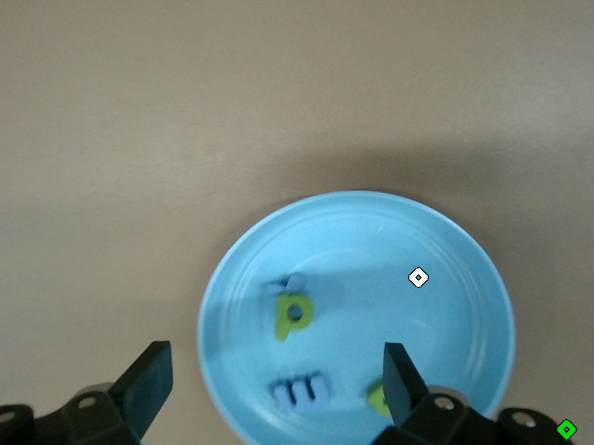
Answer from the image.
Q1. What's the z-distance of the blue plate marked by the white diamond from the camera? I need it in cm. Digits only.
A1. 24.1

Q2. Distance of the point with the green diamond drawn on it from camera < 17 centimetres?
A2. No

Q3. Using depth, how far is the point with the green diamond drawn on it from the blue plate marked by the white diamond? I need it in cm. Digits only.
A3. 16.0

